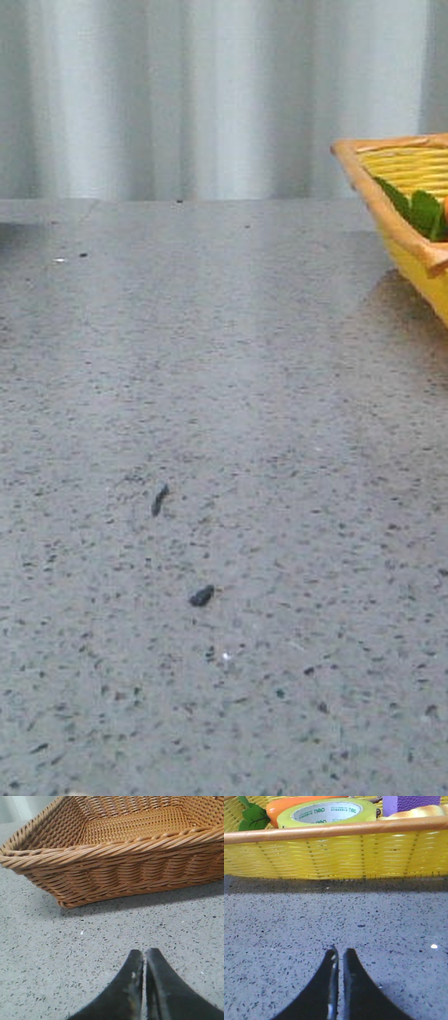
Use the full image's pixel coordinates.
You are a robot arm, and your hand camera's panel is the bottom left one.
From the hand camera's perspective, the brown wicker basket @ 131,862 is offset from the gripper centerline by 1.4 in up.
The sideways correction needed to align the end effector with the brown wicker basket @ 131,862 is 0.3 in to the left.
Moving straight along its axis, the tool tip reaches the level of the brown wicker basket @ 131,862 after 4.2 in.
